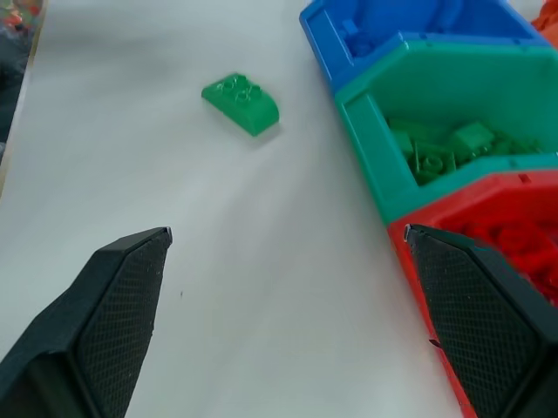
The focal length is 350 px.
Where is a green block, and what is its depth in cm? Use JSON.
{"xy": [239, 97], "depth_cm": 27.7}
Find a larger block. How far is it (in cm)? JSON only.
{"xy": [388, 91], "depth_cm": 25.8}
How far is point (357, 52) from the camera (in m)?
0.34
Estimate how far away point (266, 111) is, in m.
0.28
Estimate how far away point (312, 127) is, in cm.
29.7
